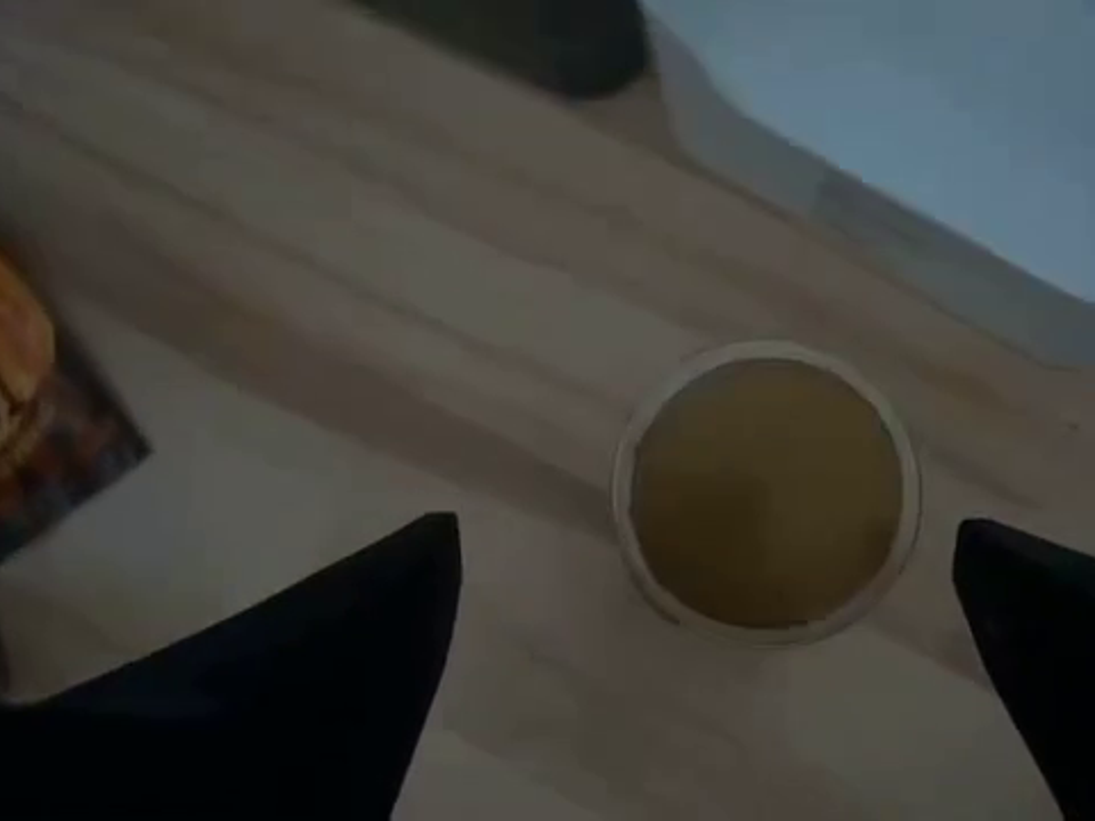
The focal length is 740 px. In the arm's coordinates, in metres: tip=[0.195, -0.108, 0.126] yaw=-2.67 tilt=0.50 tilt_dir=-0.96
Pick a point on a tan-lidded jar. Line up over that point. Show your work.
Tan-lidded jar: pixel (765, 489)
Where the gripper would land: (715, 534)
Offset right in the image ~ 0.009 m
Offset up in the image ~ 0.009 m
Image right, in the arm's axes = (cos(yaw), sin(yaw)) = (cos(-2.67), sin(-2.67)) = (-0.891, -0.454)
Image up, in the arm's axes = (-sin(yaw), cos(yaw)) = (0.454, -0.891)
Move = offset right * image right + offset up * image up = 0.009 * (-0.891, -0.454) + 0.009 * (0.454, -0.891) = (-0.004, -0.012) m
Target = tip + move = (0.195, -0.108) + (-0.004, -0.012) = (0.191, -0.120) m
Length of the move = sqrt((-0.004)**2 + (-0.012)**2) = 0.013 m
Lined up to begin with (within 0.02 m)? 0.013 < 0.02, so yes
